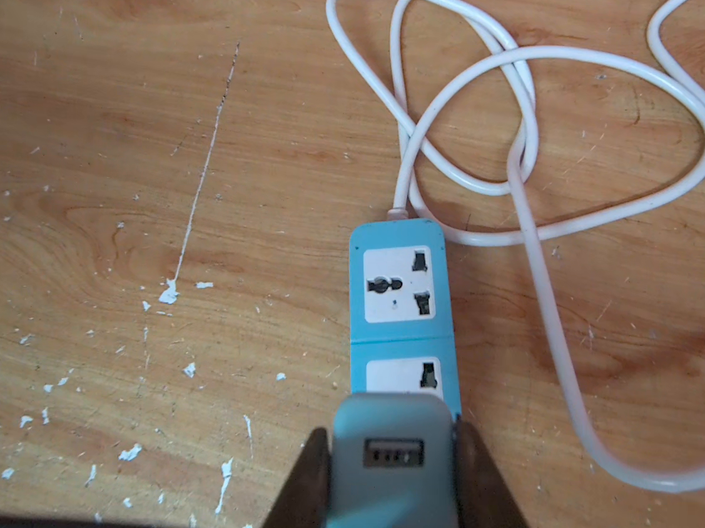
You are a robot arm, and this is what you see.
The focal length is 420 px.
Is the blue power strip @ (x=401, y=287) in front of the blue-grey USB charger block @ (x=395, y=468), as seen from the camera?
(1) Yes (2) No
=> (2) No
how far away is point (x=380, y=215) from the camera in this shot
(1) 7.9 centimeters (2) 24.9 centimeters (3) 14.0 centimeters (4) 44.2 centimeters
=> (2) 24.9 centimeters
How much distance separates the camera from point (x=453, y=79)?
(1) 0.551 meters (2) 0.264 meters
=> (2) 0.264 meters
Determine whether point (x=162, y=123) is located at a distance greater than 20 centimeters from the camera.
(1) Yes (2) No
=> (1) Yes
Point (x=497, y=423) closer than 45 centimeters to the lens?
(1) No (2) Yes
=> (2) Yes
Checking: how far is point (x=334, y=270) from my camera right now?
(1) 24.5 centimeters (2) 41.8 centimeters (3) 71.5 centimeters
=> (1) 24.5 centimeters
